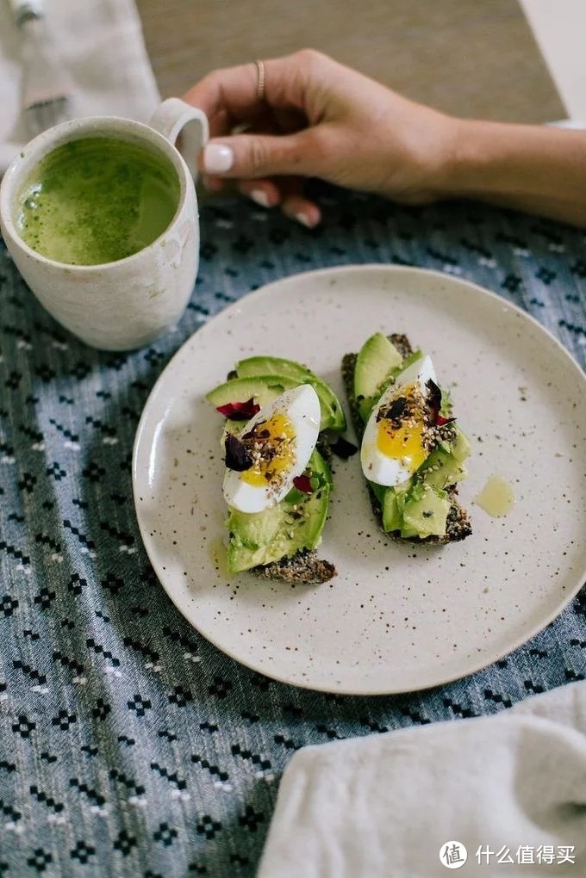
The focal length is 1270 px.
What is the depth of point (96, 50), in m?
0.713
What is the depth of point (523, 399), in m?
0.655
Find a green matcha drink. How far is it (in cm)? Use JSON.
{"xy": [97, 200], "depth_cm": 63.6}
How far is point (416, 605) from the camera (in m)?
0.613
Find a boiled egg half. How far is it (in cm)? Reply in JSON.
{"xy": [398, 428], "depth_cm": 60.5}
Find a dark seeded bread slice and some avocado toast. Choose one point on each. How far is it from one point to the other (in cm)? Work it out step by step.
Dark seeded bread slice: at (456, 511), depth ≈ 61.9 cm
Avocado toast: at (277, 467), depth ≈ 59.7 cm
Difference across the image ≈ 9.0 cm
Depth difference = 61.9 − 59.7 = 2.2 cm
Total distance = √(difference across the image² + depth difference²) = √(9.0² + 2.2²) = 9.3 cm
